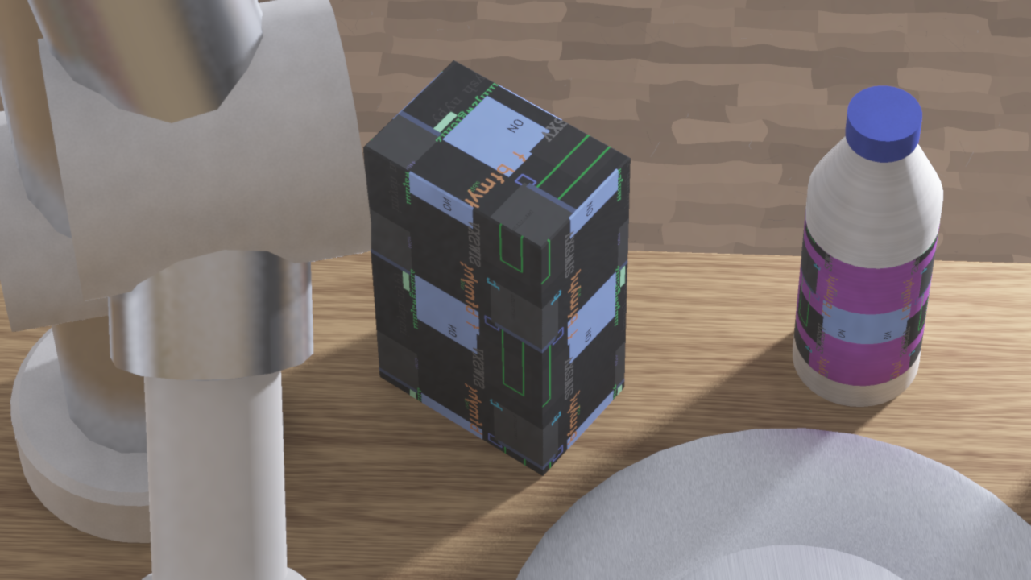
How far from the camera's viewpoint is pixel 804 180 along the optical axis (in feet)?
8.381

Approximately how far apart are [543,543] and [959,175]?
1.304 metres

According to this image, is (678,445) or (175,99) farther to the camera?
(678,445)

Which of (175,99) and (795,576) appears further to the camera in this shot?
(795,576)

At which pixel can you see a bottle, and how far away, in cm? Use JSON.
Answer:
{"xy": [867, 254], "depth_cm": 129.7}

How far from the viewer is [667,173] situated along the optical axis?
8.402 feet

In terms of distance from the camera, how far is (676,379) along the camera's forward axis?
138.8 cm

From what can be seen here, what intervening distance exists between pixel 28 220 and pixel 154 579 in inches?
7.82

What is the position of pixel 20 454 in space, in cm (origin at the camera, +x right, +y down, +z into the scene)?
(-21.0, 7.0, 134.1)

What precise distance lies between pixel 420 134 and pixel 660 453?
0.180 metres

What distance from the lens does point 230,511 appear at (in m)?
1.040

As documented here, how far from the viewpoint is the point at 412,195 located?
4.169ft

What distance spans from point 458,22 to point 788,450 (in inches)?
53.76

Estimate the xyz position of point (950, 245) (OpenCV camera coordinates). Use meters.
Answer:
(0.345, -0.035, 2.511)

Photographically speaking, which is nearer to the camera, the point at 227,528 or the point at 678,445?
the point at 227,528

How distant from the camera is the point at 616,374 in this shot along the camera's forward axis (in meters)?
1.369

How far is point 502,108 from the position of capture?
1.282 metres

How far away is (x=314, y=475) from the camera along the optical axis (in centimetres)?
135.8
